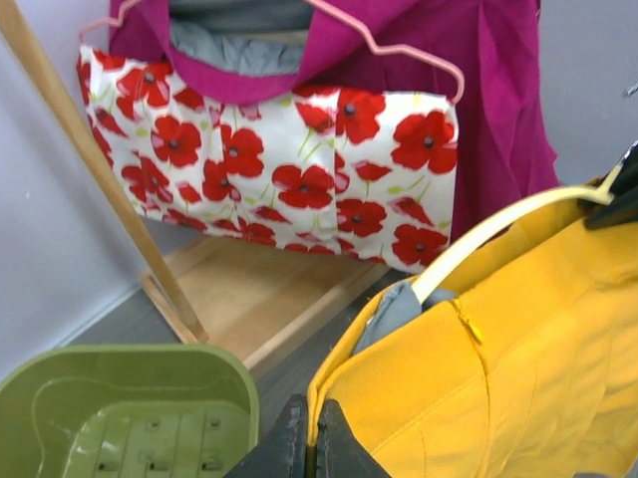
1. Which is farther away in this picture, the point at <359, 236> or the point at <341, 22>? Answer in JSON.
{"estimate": "point at <359, 236>"}
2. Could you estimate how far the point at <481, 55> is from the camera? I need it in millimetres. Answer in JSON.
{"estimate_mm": 331}
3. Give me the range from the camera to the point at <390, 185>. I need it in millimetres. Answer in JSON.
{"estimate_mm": 349}
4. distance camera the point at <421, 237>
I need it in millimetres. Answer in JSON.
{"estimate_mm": 382}
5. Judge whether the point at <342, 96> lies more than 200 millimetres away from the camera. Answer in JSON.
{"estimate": true}
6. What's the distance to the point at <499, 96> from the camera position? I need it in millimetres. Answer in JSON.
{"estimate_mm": 347}
